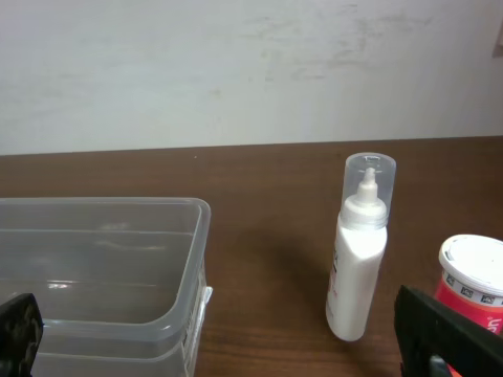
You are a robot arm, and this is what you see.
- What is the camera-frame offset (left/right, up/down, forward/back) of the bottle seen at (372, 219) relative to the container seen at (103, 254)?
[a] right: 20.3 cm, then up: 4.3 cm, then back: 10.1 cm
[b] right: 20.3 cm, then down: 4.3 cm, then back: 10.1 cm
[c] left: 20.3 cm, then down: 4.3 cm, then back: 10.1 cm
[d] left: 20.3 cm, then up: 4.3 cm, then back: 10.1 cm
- [a]
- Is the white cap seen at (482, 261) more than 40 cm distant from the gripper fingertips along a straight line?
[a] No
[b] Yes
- [a]
